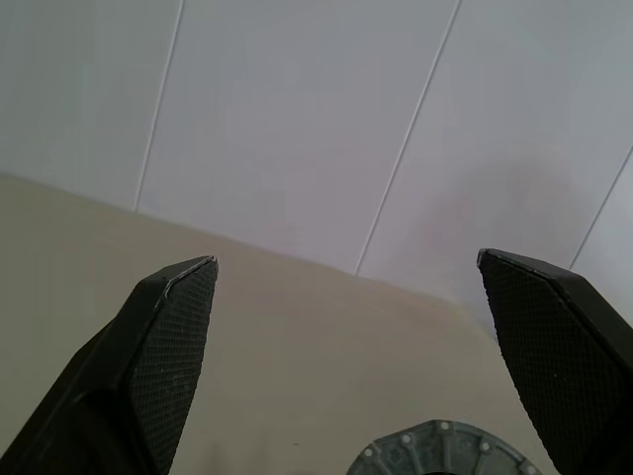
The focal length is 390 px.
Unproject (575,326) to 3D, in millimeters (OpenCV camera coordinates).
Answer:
(45, 15, 66)

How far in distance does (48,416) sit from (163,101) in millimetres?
599

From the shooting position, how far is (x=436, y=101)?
0.61 meters

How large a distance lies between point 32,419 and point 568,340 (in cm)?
8.6

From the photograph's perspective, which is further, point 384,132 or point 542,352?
point 384,132

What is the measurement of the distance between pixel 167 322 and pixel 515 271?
7.2 centimetres

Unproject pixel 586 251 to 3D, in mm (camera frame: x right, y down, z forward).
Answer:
(506, 27, 710)

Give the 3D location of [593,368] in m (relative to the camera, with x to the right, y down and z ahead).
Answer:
(0.045, 0.021, 0.062)

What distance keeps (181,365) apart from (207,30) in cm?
58.6

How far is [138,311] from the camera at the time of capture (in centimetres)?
6.8

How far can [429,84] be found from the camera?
1.975 ft

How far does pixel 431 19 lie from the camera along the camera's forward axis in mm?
570

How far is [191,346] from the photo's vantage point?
85mm

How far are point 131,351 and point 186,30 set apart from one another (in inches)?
23.65

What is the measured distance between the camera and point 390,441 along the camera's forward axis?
0.17 meters

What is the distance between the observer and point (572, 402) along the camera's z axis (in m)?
0.07

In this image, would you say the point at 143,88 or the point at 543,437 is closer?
the point at 543,437

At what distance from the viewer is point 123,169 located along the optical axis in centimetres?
60.5

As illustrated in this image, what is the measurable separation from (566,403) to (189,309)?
74mm

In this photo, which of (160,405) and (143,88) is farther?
(143,88)

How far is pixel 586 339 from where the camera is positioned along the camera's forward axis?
63 mm
